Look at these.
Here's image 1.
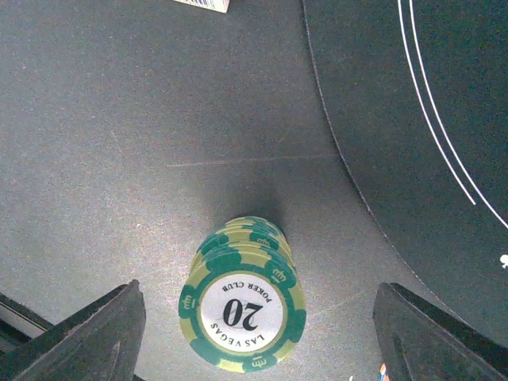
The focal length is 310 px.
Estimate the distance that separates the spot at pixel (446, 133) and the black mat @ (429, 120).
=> 0.4in
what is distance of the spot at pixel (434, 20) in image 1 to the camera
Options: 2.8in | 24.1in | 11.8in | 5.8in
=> 5.8in
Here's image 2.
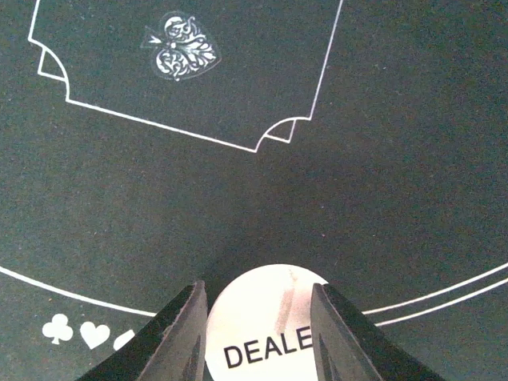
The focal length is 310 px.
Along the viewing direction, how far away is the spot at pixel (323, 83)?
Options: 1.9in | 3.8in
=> 3.8in
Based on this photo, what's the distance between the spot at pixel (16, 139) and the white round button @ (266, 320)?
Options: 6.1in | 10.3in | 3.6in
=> 3.6in
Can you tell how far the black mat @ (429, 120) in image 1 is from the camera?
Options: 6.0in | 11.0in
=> 6.0in
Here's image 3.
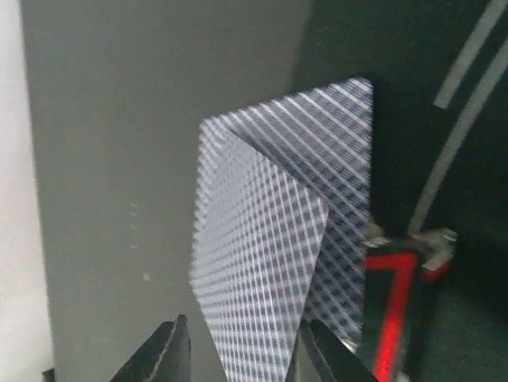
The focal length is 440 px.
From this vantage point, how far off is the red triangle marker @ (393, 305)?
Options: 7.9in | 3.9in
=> 3.9in
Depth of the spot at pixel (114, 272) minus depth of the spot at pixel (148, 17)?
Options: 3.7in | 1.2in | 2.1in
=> 3.7in
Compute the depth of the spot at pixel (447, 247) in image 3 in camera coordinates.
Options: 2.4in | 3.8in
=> 3.8in
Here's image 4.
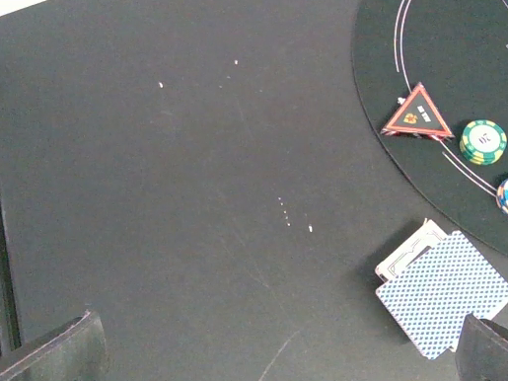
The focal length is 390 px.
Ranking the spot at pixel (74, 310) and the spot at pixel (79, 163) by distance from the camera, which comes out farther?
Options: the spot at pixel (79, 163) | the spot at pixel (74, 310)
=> the spot at pixel (79, 163)
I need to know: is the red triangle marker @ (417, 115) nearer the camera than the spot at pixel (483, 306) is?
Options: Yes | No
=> No
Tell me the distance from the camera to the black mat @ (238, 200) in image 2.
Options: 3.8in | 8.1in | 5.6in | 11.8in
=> 3.8in
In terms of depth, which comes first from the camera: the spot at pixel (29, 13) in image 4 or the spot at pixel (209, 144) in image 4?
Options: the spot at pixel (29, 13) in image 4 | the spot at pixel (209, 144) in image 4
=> the spot at pixel (209, 144) in image 4
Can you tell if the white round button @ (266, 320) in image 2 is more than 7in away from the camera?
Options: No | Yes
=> No
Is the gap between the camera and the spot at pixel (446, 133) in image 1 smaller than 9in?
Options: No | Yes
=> Yes
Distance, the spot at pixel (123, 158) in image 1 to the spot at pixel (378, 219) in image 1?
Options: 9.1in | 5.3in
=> 5.3in
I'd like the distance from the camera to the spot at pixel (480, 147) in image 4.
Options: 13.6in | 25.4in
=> 13.6in
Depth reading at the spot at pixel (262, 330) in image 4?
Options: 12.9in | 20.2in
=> 12.9in
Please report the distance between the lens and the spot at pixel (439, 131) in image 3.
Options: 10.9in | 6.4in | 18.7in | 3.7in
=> 3.7in
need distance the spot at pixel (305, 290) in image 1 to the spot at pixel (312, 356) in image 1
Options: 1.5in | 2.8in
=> 1.5in
